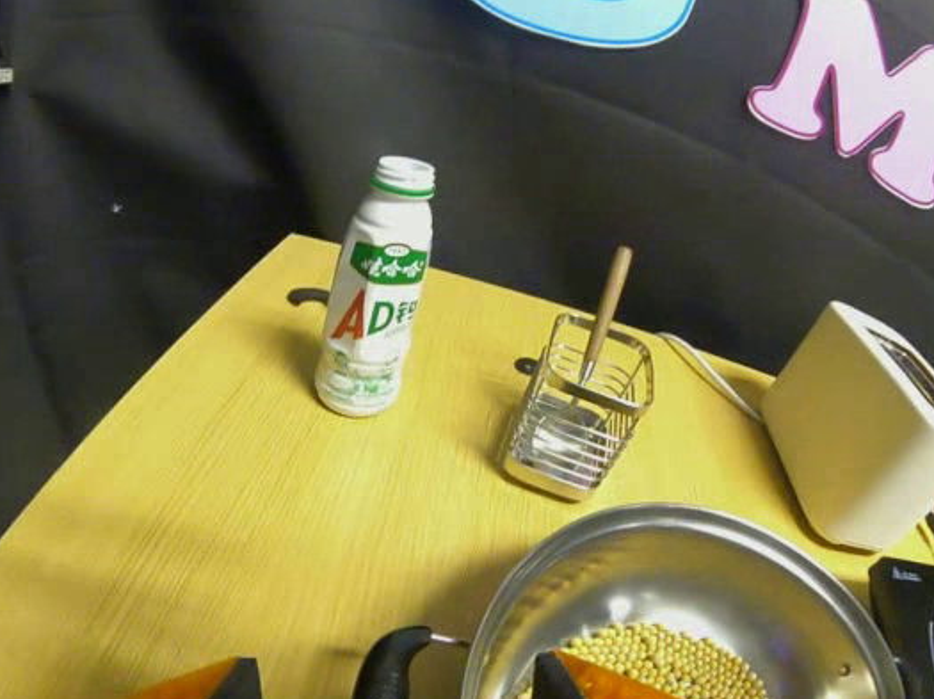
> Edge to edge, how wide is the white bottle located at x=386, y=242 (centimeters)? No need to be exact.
6 centimeters
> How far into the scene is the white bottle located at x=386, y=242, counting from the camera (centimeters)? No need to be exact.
34 centimeters
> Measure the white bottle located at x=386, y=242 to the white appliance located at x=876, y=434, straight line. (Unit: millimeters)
429 millimeters
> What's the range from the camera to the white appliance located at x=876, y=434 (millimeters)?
364 millimeters
